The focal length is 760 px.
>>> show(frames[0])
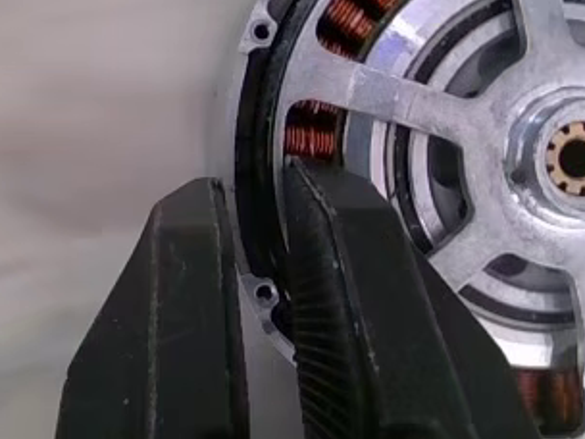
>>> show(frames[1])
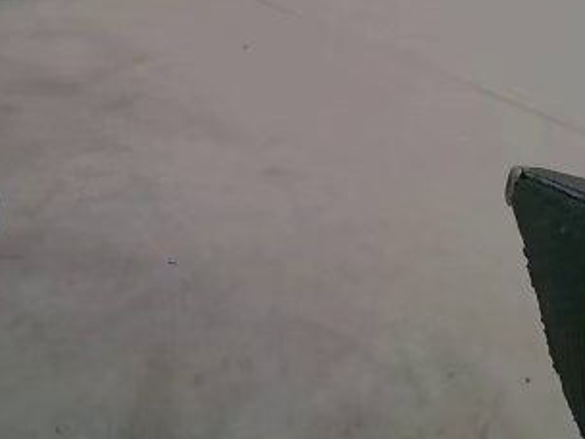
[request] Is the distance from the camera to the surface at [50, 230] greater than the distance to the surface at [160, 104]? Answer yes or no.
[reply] no
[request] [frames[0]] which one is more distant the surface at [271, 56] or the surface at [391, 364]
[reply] the surface at [271, 56]
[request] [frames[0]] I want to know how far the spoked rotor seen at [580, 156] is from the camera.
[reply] roughly 4.2 inches
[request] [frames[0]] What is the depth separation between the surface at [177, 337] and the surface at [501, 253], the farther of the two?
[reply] roughly 1.7 inches
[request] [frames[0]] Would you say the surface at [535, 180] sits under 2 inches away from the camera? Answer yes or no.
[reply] no
